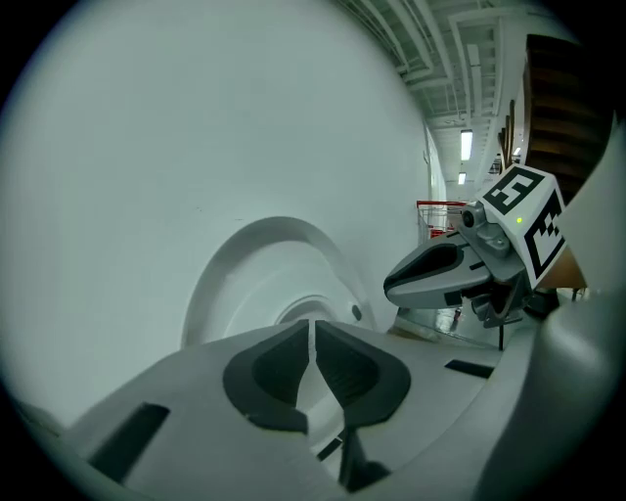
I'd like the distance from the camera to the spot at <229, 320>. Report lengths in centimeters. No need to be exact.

It's 18 centimeters away.

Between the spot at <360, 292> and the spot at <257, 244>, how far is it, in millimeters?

Around 256 millimeters.

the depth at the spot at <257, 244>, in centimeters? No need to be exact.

Roughly 23 centimeters.

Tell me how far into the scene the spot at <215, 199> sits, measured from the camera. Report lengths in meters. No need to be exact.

0.22 meters or so.

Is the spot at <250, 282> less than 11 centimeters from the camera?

No.

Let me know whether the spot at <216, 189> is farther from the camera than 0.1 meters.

Yes.

